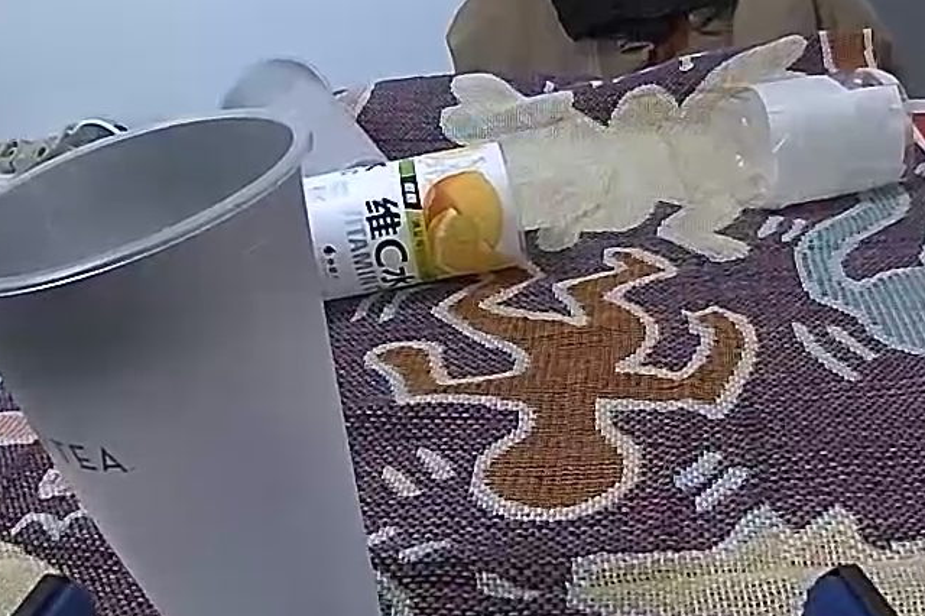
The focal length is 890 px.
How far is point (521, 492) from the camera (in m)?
0.299
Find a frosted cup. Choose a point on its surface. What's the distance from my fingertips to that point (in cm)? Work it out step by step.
Where the fingertips would meet: at (453, 563), depth ≈ 12.9 cm
Frosted cup: at (138, 285), depth ≈ 14.7 cm
Forward = object depth - fingertip depth = 14.7 - 12.9 = 1.8 cm
Right of the fingertips ≈ -5.4 cm
Down from the fingertips ≈ -4.2 cm
Total distance = sqrt(forward^2 + right^2 + down^2) = sqrt(1.8^2 + (-5.4)^2 + (-4.2)^2) = 7.1 cm
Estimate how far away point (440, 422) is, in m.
0.341
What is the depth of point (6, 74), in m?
2.017
